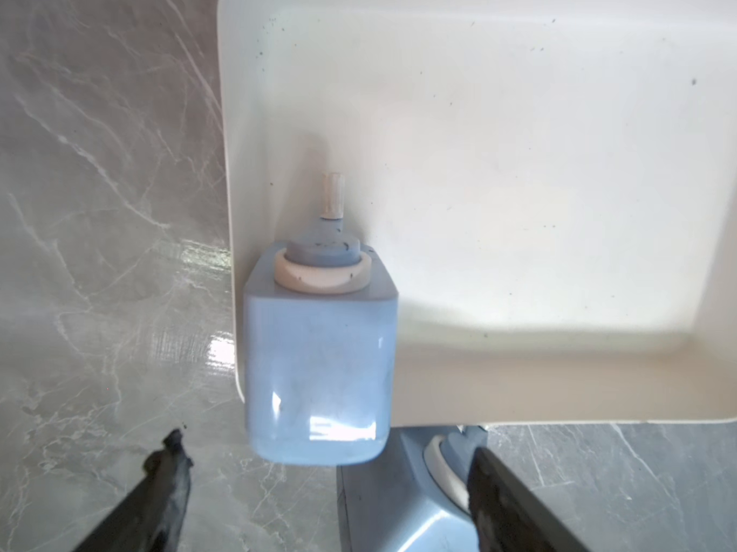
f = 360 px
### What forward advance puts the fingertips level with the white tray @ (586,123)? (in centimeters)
12.8cm.

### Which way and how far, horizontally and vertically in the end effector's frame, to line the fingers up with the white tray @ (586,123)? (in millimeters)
Right 126mm, up 65mm.

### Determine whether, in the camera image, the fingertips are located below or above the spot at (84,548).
Above.

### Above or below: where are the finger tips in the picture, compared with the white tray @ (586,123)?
Below.

